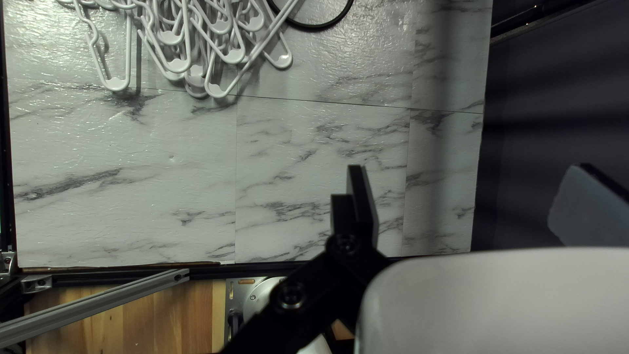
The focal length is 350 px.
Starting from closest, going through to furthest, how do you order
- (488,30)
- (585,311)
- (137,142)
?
(585,311) < (137,142) < (488,30)

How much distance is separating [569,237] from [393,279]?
4.13 inches

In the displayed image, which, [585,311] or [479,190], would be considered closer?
[585,311]

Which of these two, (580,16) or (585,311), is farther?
(580,16)

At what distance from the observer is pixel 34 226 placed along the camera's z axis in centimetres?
50.9

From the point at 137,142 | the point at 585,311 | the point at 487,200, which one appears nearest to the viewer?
the point at 585,311

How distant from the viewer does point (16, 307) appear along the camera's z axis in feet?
1.637

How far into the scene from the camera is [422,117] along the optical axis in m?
0.648

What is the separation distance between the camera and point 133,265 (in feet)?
1.806

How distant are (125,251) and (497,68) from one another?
0.828 metres

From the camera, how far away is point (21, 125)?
1.604 feet

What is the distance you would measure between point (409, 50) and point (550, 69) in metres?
0.280

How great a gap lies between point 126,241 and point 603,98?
2.639ft

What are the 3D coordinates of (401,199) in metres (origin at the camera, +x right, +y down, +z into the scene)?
(0.160, 0.035, 0.654)

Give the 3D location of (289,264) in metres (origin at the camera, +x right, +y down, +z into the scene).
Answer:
(-0.047, 0.148, 0.613)

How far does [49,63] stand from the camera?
1.603 feet

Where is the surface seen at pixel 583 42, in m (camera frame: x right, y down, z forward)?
(0.462, -0.239, 0.598)

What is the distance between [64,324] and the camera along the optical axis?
1.330 ft

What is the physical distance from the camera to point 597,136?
0.583 metres

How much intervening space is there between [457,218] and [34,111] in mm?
728

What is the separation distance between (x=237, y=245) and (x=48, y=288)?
27.7 centimetres

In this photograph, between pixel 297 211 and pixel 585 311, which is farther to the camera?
pixel 297 211

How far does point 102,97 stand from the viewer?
512 mm
